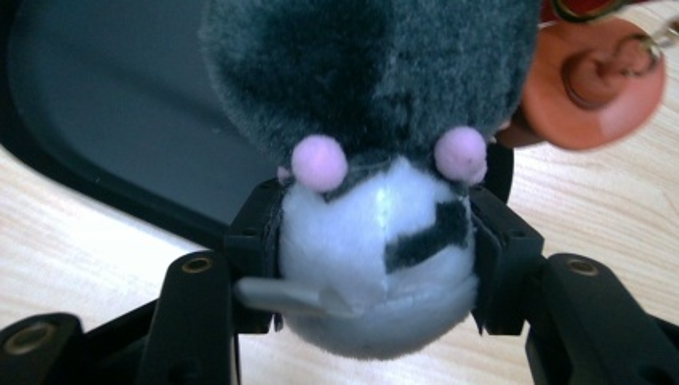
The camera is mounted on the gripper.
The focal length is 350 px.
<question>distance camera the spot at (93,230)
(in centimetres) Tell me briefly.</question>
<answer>The depth of the spot at (93,230) is 20.3 centimetres.</answer>
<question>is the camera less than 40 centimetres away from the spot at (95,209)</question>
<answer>Yes</answer>
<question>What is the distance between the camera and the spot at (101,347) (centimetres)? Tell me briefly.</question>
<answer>The spot at (101,347) is at a depth of 6.2 centimetres.</answer>
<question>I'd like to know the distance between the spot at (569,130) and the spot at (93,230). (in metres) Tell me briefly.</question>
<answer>The Euclidean distance from the spot at (569,130) to the spot at (93,230) measures 0.239 metres.</answer>
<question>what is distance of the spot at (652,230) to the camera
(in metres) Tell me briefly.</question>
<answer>The spot at (652,230) lies at roughly 0.221 metres from the camera.</answer>
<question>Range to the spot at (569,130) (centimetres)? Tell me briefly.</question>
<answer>Along the camera's viewing axis, the spot at (569,130) is 10.5 centimetres out.</answer>
